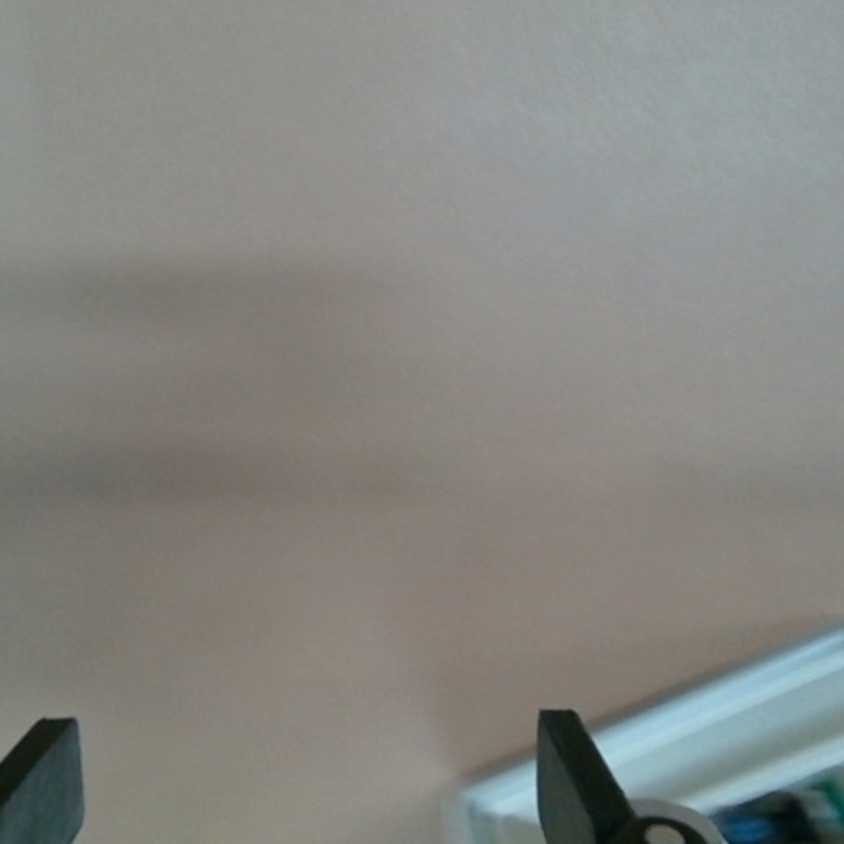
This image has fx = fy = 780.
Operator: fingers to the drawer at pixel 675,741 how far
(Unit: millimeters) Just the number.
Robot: 386
